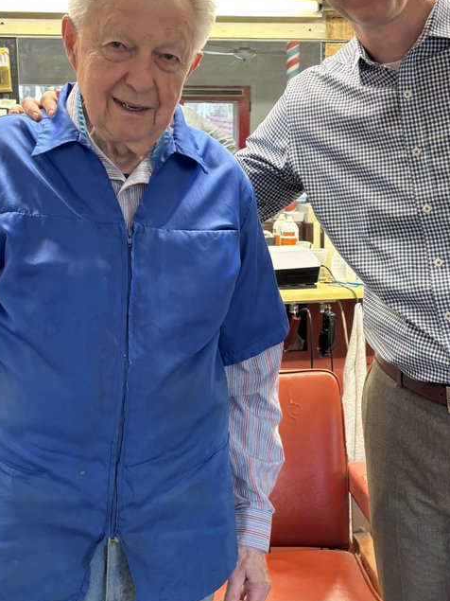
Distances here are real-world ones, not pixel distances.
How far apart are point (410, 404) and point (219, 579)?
55cm

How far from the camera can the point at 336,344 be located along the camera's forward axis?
384cm

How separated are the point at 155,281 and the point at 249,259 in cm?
23

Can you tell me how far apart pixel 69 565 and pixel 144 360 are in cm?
31

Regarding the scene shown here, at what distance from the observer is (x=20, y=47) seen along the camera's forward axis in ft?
12.2

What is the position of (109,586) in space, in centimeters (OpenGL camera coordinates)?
(-17, -42, -114)

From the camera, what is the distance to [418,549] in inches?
60.8

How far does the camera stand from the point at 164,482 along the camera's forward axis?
1.11m

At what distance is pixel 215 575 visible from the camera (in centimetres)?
120

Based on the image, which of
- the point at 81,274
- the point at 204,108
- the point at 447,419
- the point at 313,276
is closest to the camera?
the point at 81,274

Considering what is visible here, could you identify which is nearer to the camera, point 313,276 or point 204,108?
point 313,276

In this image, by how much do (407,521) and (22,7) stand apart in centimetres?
309

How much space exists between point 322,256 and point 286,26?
129 centimetres

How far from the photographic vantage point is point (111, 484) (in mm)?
1082

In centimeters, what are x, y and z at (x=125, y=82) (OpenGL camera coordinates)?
(-15, 32, -108)

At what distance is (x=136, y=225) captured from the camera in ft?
3.58

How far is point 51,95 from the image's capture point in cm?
120

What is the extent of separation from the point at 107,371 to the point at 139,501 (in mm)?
195

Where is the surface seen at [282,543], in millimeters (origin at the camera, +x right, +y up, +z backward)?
(163, -690, -2172)

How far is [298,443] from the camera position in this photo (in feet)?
7.00

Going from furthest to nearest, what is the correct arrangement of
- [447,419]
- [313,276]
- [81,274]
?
1. [313,276]
2. [447,419]
3. [81,274]

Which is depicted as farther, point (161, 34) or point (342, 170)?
point (342, 170)

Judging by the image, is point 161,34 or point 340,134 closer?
point 161,34
